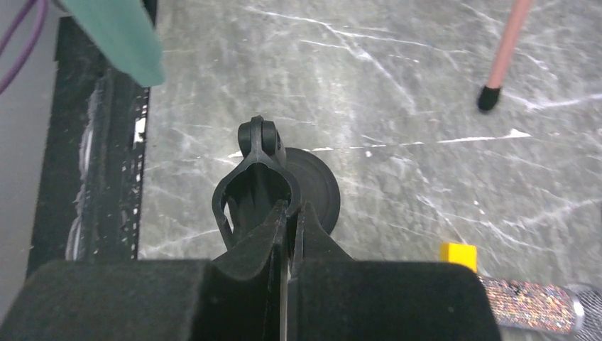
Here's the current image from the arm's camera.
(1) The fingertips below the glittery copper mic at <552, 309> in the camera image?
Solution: No.
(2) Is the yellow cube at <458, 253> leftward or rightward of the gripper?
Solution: Right.
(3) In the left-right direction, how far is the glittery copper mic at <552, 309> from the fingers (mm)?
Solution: 211 mm right.
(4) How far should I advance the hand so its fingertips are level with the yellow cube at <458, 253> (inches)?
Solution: 1.7 in.
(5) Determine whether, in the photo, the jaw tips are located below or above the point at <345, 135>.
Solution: Below.
